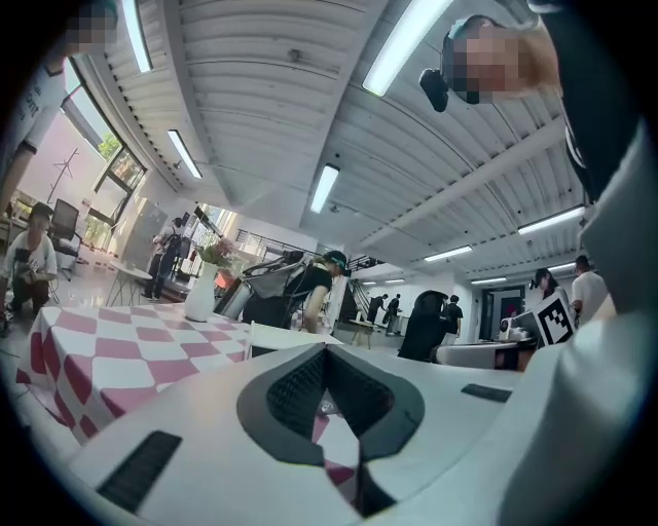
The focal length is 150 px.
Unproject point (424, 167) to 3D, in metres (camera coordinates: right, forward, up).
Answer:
(1.316, 1.781, 1.318)

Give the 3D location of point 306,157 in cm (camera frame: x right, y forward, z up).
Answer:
(-35.6, 212.0, 161.3)

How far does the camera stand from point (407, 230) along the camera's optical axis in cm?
337.3

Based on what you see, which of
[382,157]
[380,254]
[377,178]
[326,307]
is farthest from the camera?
[380,254]

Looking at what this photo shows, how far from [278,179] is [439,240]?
12.900ft

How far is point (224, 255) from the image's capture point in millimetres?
473

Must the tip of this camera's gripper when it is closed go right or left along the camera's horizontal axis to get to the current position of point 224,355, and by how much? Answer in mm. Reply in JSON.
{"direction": "left", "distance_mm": 257}

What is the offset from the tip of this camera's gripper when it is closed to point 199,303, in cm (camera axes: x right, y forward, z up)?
(-44.8, 31.6, -8.8)

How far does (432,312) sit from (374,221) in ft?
9.208

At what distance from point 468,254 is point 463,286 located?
170.8 cm

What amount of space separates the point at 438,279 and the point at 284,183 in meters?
5.493

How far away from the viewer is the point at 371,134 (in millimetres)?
1546

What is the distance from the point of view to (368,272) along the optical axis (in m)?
5.410

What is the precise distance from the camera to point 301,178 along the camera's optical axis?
2.583 metres

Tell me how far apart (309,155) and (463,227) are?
3.265m

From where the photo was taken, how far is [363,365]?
2.74 inches

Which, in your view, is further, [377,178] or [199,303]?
[377,178]

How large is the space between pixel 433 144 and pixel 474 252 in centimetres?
342.2

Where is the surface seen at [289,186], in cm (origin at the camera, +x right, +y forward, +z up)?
(-80.8, 286.2, 150.8)

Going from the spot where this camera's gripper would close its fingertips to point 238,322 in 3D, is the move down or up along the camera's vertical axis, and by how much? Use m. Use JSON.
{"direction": "down", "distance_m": 0.210}

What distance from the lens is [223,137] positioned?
181.6 centimetres

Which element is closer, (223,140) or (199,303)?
(199,303)

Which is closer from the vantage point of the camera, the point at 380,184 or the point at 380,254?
the point at 380,184

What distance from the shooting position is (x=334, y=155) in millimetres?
1998

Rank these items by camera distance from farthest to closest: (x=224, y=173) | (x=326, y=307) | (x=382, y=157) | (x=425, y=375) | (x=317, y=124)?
(x=326, y=307) → (x=224, y=173) → (x=382, y=157) → (x=317, y=124) → (x=425, y=375)

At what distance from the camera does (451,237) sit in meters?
3.089

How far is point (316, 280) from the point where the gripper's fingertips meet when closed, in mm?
854
